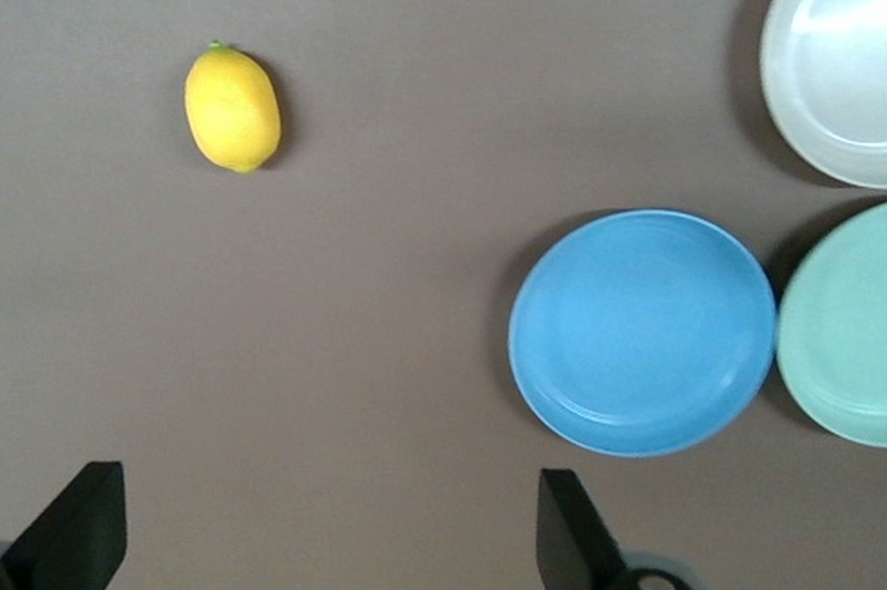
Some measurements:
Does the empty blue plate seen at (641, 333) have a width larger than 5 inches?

yep

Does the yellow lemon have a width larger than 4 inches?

nope

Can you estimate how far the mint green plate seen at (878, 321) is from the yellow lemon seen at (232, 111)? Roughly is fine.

That's roughly 20 inches.

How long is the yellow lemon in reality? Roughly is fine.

About 4 inches, I think.

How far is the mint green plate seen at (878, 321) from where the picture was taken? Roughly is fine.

Approximately 21 inches.

